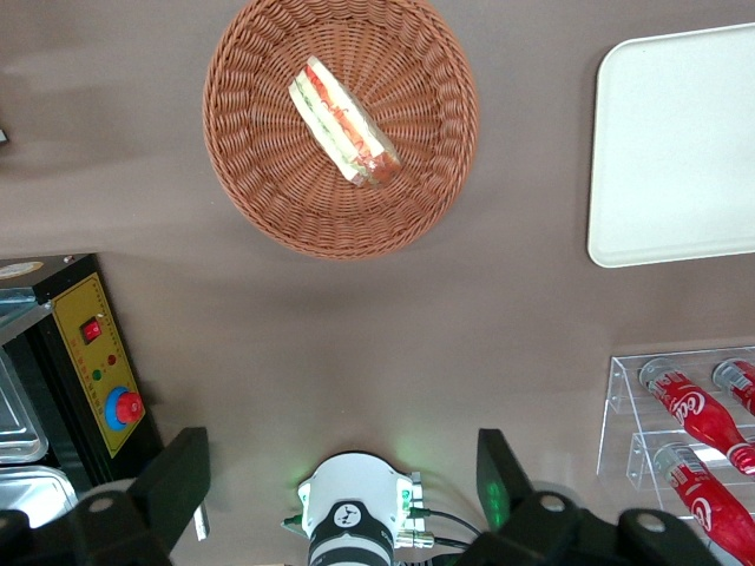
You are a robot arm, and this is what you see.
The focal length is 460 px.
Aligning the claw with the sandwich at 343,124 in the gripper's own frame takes 2.1 centimeters to the left and 16.2 centimeters up.
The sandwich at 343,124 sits 34.8 centimeters from the gripper's fingertips.
